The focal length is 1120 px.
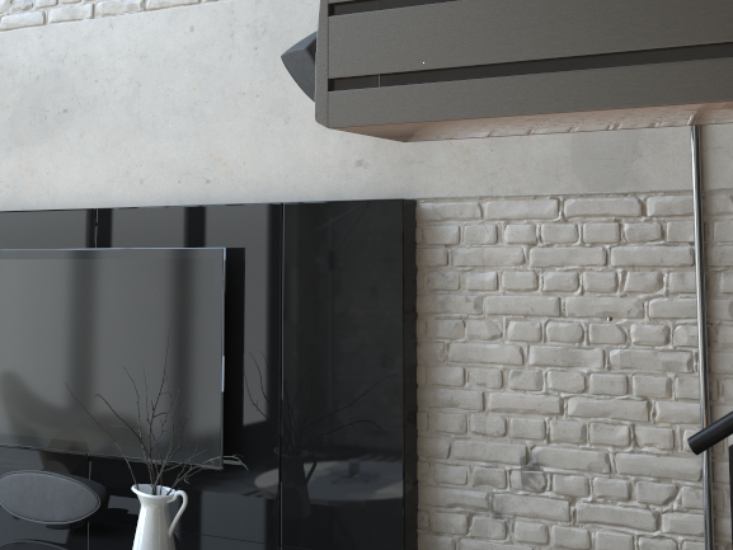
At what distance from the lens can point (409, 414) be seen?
12.4 ft

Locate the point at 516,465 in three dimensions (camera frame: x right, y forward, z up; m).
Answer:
(0.48, 3.67, -0.60)

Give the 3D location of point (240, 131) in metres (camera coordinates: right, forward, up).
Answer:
(-0.47, 4.18, 0.53)

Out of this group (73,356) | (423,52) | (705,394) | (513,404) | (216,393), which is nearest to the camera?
(423,52)

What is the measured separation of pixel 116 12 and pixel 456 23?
3.99 m

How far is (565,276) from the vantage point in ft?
11.7

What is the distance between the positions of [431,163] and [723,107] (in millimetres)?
3107

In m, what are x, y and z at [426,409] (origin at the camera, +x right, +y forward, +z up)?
(0.20, 3.82, -0.44)

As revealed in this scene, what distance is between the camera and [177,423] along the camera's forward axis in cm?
414

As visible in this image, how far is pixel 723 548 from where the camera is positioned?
3.35 metres

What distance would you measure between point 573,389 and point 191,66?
6.25ft

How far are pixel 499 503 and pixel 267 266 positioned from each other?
113 centimetres

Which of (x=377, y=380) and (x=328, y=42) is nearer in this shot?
(x=328, y=42)

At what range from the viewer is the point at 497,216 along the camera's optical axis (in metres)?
3.67

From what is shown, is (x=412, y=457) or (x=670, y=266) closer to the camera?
(x=670, y=266)

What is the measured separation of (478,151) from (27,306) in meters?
1.96

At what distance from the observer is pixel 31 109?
4718mm

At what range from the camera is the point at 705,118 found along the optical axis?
75cm

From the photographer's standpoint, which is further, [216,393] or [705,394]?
[216,393]

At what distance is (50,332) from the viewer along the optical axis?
14.6ft

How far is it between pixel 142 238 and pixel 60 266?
0.37 m

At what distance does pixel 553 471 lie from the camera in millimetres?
3594

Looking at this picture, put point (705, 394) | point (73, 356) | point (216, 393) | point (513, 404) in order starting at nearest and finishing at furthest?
point (705, 394)
point (513, 404)
point (216, 393)
point (73, 356)
